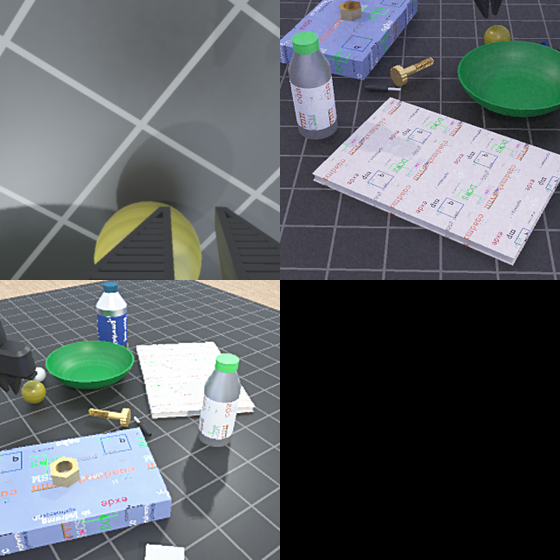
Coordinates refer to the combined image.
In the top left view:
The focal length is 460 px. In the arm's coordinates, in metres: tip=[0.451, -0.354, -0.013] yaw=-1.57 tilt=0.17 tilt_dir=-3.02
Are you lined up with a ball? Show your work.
Ball: at (181, 237)
Going straight down, the gripper lands at: (183, 147)
Gap right in the image: about -0.002 m
Gap up in the image: about -0.020 m
Image right, in the arm's axes = (cos(yaw), sin(yaw)) = (cos(-1.57), sin(-1.57)) = (0.001, -1.000)
Image up, in the arm's axes = (-sin(yaw), cos(yaw)) = (1.000, 0.001)
Move = gap right * image right + gap up * image up = -0.002 * (0.001, -1.000) + (-0.020) * (1.000, 0.001) = (-0.020, 0.002) m
Goal = tip + move = (0.451, -0.354) + (-0.020, 0.002) = (0.431, -0.352) m
Distance to move = sqrt((-0.020)^2 + 0.002^2) = 0.02010 m
Lined up (within 0.02 m)? 0.02010 >= 0.02, so no
